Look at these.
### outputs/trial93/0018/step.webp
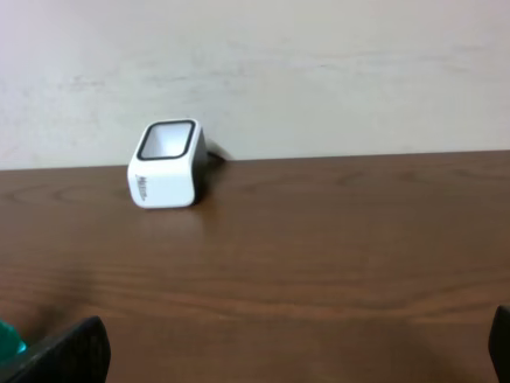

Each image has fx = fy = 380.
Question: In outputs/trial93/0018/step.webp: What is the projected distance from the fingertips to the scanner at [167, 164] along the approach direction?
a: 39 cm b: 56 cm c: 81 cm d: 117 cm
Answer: a

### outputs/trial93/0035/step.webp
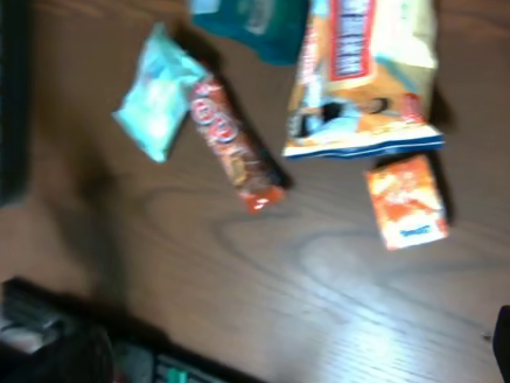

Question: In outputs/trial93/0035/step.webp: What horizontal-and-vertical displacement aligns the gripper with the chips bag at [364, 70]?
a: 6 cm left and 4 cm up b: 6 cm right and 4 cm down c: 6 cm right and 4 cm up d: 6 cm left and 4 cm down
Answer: c

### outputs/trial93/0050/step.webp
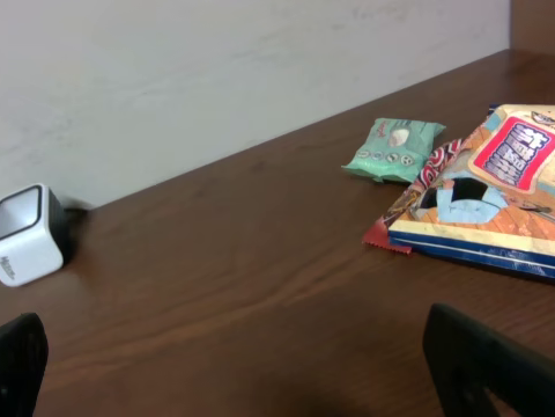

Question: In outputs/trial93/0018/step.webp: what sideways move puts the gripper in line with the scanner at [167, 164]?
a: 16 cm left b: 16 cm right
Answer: a

